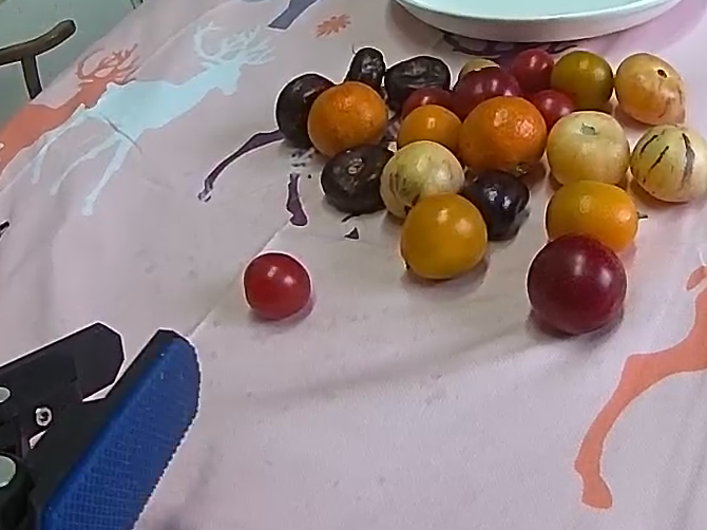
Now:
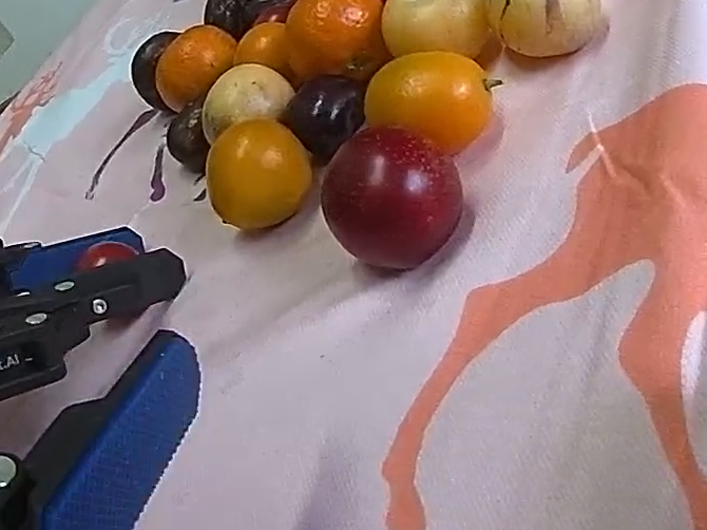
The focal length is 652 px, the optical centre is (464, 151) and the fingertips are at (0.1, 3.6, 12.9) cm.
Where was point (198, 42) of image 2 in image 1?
[359, 99]
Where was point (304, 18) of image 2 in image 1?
[488, 121]
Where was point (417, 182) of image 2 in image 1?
[606, 279]
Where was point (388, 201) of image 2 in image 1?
[587, 289]
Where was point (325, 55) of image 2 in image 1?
[500, 155]
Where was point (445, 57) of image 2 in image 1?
[610, 189]
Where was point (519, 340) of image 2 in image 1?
[661, 394]
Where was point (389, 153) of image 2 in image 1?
[587, 255]
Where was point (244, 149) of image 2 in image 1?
[444, 216]
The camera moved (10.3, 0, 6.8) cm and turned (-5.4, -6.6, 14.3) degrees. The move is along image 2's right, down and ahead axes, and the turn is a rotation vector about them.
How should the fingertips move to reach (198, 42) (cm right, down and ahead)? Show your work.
Match in image 1: (359, 99)
Lens distortion: too large to triangulate
Depth by eye ≈ 29.7 cm
Right of the camera ≈ -13.0 cm
Down from the camera ≈ -5.3 cm
From the fingertips = (right, down, depth) - fingertips = (-13.0, -5.3, 29.7) - (0.1, 3.6, 12.9) = (-13.1, -8.9, 16.8) cm
Would the fingertips close on that exact spot? no
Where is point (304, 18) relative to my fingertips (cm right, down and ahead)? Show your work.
Match in image 1: (488, 121)
Lens distortion: small
Corrected for the turn = (488, 121) rotated by (5.4, 6.6, -14.3) degrees = (548, 44)
Disparity in x = 548 - 304 = 244 px
Pixels from centre = 548 - 464 = 84 px
Depth = (focal length × move right - pixels from centre × move ahead) / disparity = (652 × 10.3 - 84 × 6.8) / 244 = (6715.6 - 571.2) / 244 = 6144.4 / 244 = 25.2 cm
Right of the camera ≈ -6.4 cm
Down from the camera ≈ -5.3 cm
From the fingertips = (right, down, depth) - fingertips = (-6.4, -5.3, 25.2) - (0.1, 3.6, 12.9) = (-6.5, -8.9, 12.3) cm
Would the fingertips close on that exact spot? no
